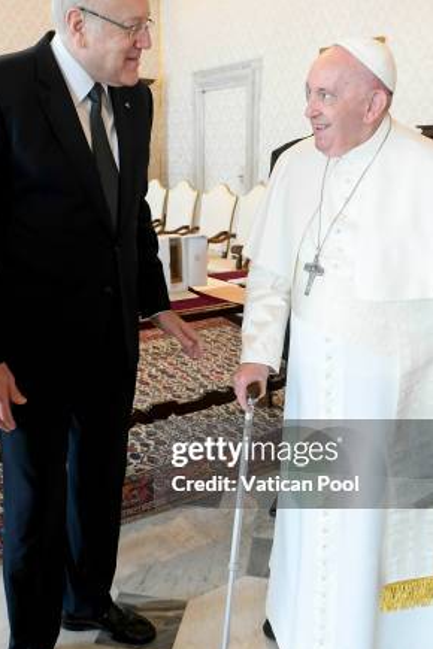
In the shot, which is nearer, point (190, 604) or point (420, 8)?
point (190, 604)

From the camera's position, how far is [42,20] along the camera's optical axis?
10.1 meters

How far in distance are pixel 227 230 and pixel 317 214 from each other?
261 inches

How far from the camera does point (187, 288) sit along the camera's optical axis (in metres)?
3.42

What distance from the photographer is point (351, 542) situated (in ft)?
6.01

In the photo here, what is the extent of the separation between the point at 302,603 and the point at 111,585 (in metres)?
0.83

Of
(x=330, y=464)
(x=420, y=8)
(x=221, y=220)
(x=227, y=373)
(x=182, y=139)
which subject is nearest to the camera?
(x=330, y=464)

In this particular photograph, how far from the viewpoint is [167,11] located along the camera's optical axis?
10.6m

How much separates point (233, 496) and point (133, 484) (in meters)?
0.53

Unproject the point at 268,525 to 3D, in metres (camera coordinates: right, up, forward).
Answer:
(0.24, -0.95, 3.02)

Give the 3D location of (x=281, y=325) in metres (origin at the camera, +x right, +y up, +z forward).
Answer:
(0.20, 0.00, 1.98)

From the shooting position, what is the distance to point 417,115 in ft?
21.8

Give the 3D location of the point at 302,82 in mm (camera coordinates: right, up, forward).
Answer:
(1105, 3110, 8138)

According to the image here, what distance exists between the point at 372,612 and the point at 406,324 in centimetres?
84

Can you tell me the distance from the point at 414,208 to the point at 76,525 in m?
1.48

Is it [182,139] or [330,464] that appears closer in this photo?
[330,464]

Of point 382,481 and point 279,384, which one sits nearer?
point 382,481

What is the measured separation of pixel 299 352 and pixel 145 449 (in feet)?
7.06

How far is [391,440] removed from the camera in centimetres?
183

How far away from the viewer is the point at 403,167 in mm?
1707

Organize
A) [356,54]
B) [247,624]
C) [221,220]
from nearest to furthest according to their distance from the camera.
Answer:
[356,54]
[247,624]
[221,220]

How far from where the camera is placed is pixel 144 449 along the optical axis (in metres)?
3.83

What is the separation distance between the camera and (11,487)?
1.82 metres
